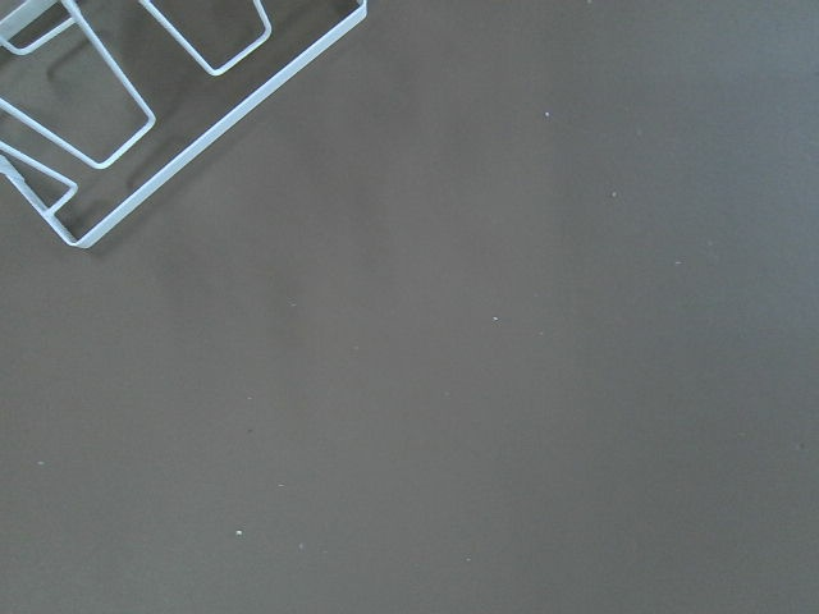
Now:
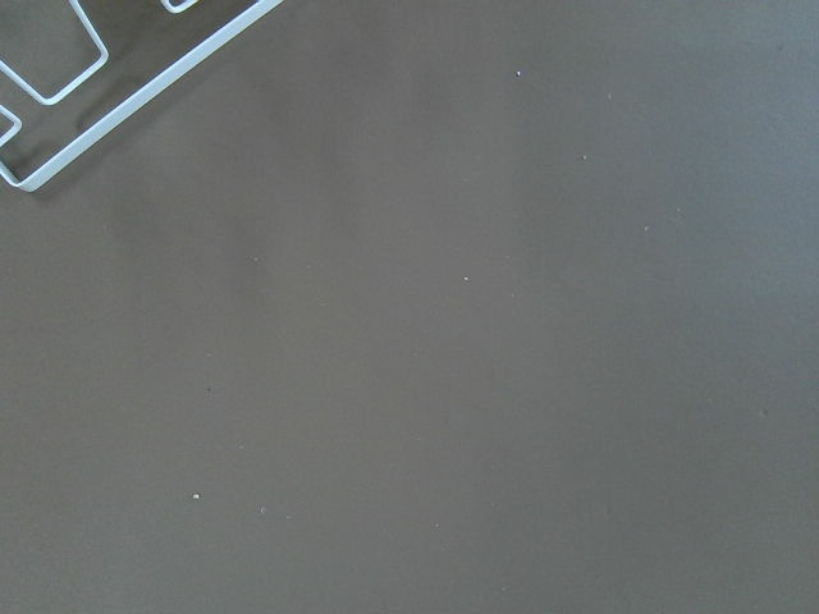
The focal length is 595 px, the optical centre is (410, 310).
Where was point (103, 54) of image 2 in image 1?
[150, 118]
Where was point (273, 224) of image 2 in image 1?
[309, 272]
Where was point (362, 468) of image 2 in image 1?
[398, 507]
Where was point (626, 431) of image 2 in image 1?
[664, 470]
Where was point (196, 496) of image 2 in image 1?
[239, 533]
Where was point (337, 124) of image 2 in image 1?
[368, 173]
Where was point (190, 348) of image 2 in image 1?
[233, 392]
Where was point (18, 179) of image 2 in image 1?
[75, 239]
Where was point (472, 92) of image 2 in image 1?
[500, 136]
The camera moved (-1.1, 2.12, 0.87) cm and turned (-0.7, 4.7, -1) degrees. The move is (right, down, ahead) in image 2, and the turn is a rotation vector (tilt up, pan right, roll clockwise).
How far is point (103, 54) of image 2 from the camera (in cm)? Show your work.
In image 1: (150, 118)
Lens distortion: small
With the camera's turn undone = (150, 118) rotated by (0.7, -4.7, 1) degrees = (92, 97)
Shift in y = 97 - 54 = 43 px
Pixels from centre = 97 - 310 = -213 px
Depth = (focal length · move down - pixels from centre · move ahead) / shift = (595 · 2.12 - (-213) · 0.87) / 43 = (1261.4 - (-185.31)) / 43 = 1446.71 / 43 = 33.6 cm
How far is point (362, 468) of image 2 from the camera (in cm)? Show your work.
In image 1: (398, 507)
Lens distortion: small
With the camera's turn undone = (398, 507) rotated by (0.7, -4.7, 1) degrees = (346, 499)
Shift in y = 499 - 468 = 31 px
Pixels from centre = 499 - 310 = 189 px
Depth = (focal length · move down - pixels from centre · move ahead) / shift = (595 · 2.12 - 189 · 0.87) / 31 = (1261.4 - 164.43) / 31 = 1096.97 / 31 = 35.4 cm
